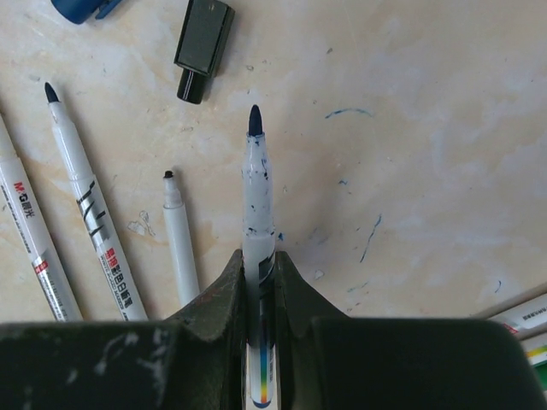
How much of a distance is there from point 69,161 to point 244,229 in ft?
0.256

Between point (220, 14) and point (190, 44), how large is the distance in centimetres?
1.3

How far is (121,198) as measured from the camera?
0.469 feet

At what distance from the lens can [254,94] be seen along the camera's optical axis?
124mm

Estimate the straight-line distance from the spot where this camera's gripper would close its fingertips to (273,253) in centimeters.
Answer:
4.0

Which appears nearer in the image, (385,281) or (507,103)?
(507,103)

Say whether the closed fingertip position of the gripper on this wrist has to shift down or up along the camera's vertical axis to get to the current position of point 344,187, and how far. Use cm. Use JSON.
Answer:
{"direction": "up", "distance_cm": 2.8}

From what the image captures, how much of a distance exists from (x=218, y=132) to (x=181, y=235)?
0.150 ft

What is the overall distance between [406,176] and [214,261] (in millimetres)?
91

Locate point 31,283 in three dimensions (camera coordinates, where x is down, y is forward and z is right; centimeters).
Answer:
(3.7, 16.3, -11.9)

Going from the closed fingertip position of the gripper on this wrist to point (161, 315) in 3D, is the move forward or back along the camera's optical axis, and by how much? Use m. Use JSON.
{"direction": "forward", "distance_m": 0.019}

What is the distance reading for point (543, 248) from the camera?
145 mm

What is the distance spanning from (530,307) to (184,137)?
16.8 cm

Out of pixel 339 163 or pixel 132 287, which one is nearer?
pixel 339 163

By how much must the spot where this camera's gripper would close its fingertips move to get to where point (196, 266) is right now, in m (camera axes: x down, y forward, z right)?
(0.007, 0.006, -0.032)

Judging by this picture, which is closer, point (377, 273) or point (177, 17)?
point (177, 17)

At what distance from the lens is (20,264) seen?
0.159 metres

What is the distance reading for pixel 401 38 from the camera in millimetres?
115

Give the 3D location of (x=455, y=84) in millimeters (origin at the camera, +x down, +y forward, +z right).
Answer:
(-45, 120, 66)

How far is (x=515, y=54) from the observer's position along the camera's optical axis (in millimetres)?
116

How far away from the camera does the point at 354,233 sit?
0.478 ft

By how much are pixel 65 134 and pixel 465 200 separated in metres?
0.161

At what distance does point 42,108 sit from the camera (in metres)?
0.129

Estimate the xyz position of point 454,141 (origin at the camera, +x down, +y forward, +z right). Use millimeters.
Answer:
(-26, 128, 70)

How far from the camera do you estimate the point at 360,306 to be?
6.33 inches
